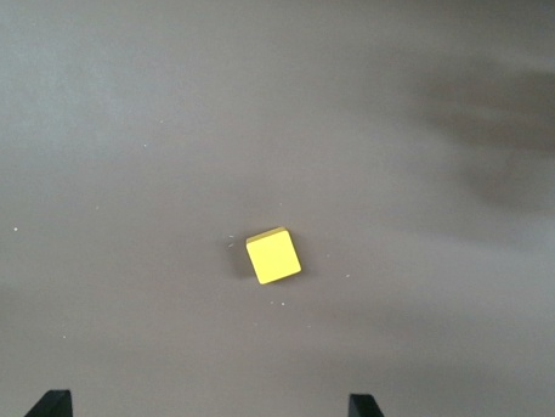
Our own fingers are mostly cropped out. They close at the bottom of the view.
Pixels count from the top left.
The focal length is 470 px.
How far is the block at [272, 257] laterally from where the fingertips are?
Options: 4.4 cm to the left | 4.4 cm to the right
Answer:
4.4 cm to the right
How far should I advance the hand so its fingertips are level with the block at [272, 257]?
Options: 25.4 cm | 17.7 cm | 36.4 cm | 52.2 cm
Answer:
36.4 cm
